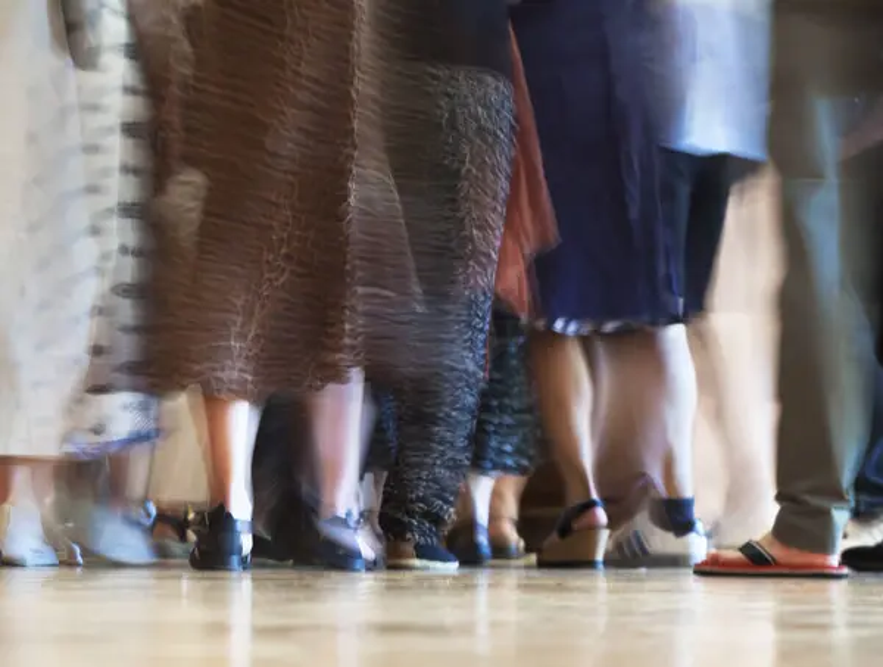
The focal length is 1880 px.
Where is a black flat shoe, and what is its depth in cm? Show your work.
Location: (221, 544)
Edges: (212, 569), (231, 514)
Span in pixels = sqrt((231 - 212)^2 + (569 - 514)^2) = 58 px
Physical span ≈ 10.3 cm
Depth = focal length * physical span / span in pixels = 1880 * 10.3 / 58 = 333.9 cm
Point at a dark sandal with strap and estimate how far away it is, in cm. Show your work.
Location: (763, 566)
Edges: (699, 563), (848, 572)
Span in pixels = sqrt((848 - 699)^2 + (572 - 563)^2) = 149 px
Physical span ≈ 24.6 cm
Depth = focal length * physical span / span in pixels = 1880 * 24.6 / 149 = 310.4 cm
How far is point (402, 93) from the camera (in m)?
3.55
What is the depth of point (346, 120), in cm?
341.2
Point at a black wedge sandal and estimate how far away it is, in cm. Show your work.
Location: (576, 541)
Edges: (551, 567), (602, 502)
Span in pixels = sqrt((602 - 551)^2 + (567 - 502)^2) = 83 px
Physical span ≈ 16.3 cm
Depth = focal length * physical span / span in pixels = 1880 * 16.3 / 83 = 369.2 cm
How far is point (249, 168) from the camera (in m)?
3.39
